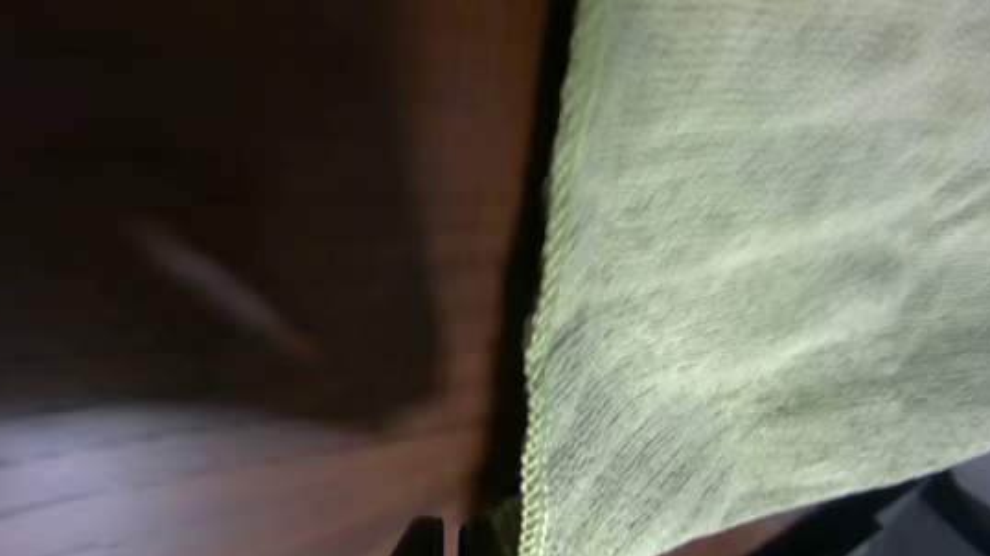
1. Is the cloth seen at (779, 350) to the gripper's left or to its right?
Right, that's it.
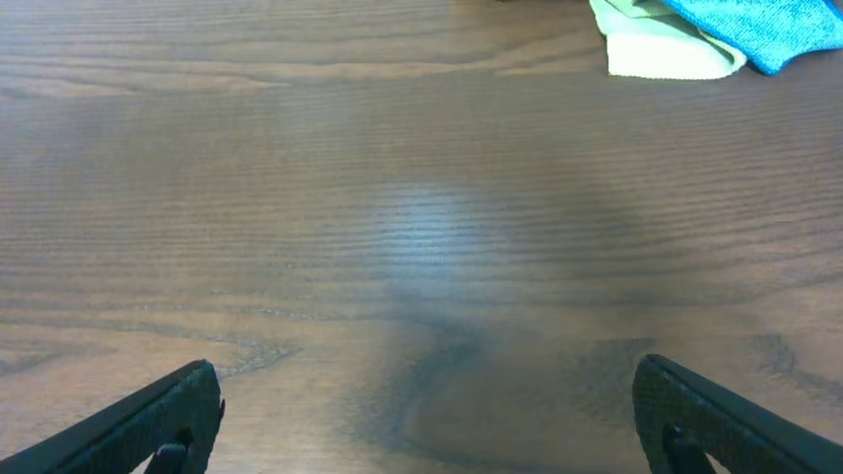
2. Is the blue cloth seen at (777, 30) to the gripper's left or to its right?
Right, that's it.
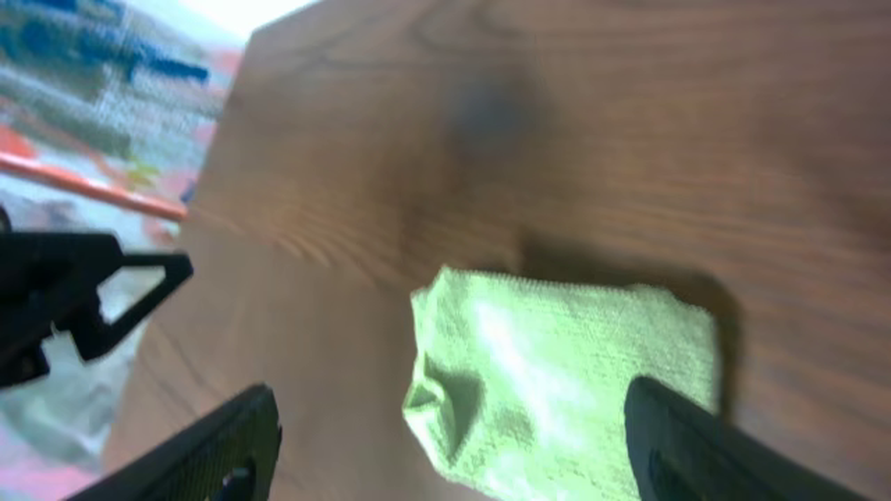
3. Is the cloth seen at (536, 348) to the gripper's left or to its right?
Right, that's it.
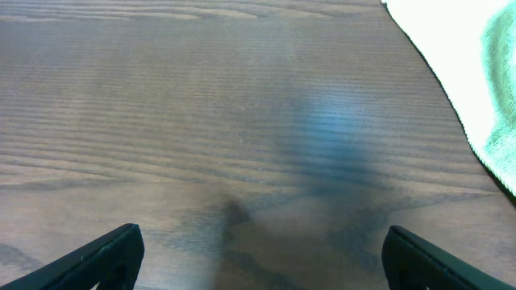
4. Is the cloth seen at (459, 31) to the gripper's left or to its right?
Right, that's it.
